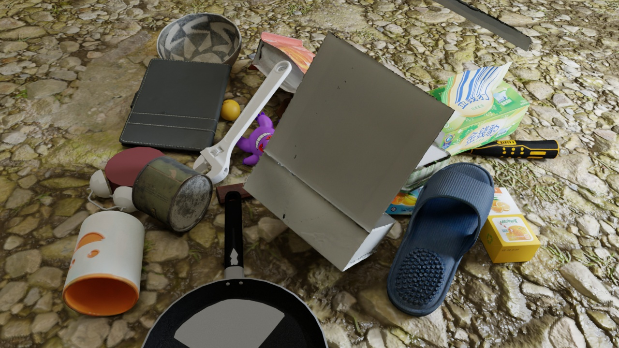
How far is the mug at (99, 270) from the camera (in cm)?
55.4
